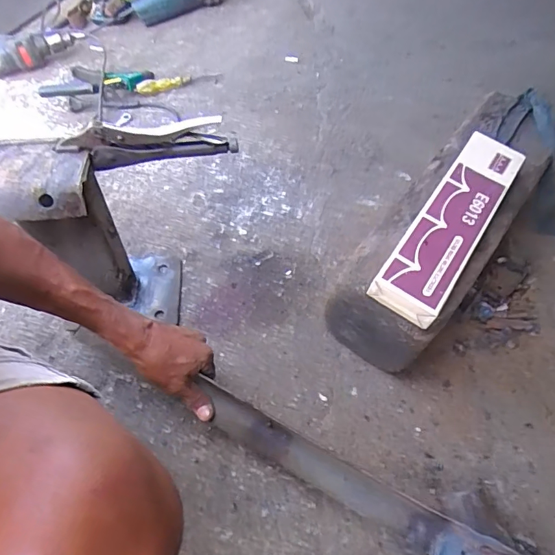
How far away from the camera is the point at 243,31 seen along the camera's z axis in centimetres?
109.7

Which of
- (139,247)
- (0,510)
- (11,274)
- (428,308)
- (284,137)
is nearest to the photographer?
(0,510)

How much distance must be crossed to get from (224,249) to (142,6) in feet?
2.58

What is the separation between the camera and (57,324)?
0.68m

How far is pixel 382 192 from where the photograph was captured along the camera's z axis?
850mm

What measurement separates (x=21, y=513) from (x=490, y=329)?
674 millimetres

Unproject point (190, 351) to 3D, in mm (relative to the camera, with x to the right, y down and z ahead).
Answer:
(-104, 89, 548)

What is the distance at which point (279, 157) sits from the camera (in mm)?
870

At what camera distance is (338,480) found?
52.9cm

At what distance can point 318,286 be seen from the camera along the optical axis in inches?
29.02

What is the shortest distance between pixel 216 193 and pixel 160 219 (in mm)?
115

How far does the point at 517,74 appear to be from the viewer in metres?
1.06

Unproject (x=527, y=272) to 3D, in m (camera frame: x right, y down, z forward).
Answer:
(0.423, -0.008, 0.770)

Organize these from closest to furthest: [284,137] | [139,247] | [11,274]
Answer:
[11,274], [139,247], [284,137]

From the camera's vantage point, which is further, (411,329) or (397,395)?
(397,395)

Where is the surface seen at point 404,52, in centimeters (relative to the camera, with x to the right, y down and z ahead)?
(29.8, -52.6, 106.5)

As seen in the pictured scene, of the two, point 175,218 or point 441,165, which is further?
point 175,218

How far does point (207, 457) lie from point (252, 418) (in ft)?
0.31

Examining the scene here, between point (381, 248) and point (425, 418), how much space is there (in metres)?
0.25

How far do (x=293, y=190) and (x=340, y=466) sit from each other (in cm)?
48.9

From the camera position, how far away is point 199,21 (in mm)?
1129

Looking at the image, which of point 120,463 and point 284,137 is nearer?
point 120,463

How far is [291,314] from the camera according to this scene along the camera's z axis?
708 millimetres
